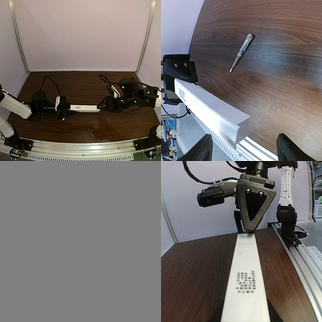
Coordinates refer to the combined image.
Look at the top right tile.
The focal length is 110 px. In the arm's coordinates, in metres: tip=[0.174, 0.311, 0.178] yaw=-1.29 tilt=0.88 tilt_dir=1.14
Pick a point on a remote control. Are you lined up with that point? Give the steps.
Remote control: at (234, 125)
Going straight down, the gripper lands at: (244, 140)
Offset right in the picture ≈ -0.003 m
Offset up in the picture ≈ 0.016 m
Picture right, in the arm's axes = (cos(yaw), sin(yaw)) = (cos(-1.29), sin(-1.29)) = (0.277, -0.961)
Picture up, in the arm's axes = (-sin(yaw), cos(yaw)) = (0.961, 0.277)
Move = offset right · picture right + offset up · picture up = -0.003 · (0.277, -0.961) + 0.016 · (0.961, 0.277) = (0.015, 0.007) m
Target = tip + move = (0.174, 0.311) + (0.015, 0.007) = (0.189, 0.318) m
Length of the move = √(0.015² + 0.007²) = 0.017 m
Lined up (within 0.02 m)? 0.017 < 0.02, so yes
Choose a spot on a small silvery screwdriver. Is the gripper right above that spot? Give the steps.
Small silvery screwdriver: at (241, 52)
Going straight down, the gripper lands at: (244, 140)
Offset right in the picture ≈ -0.147 m
Offset up in the picture ≈ 0.158 m
Picture right, in the arm's axes = (cos(yaw), sin(yaw)) = (cos(-1.29), sin(-1.29)) = (0.277, -0.961)
Picture up, in the arm's axes = (-sin(yaw), cos(yaw)) = (0.961, 0.277)
Move = offset right · picture right + offset up · picture up = -0.147 · (0.277, -0.961) + 0.158 · (0.961, 0.277) = (0.111, 0.185) m
Target = tip + move = (0.174, 0.311) + (0.111, 0.185) = (0.285, 0.496) m
Length of the move = √(0.111² + 0.185²) = 0.216 m
Lined up (within 0.02 m)? 0.216 ≥ 0.02, so no
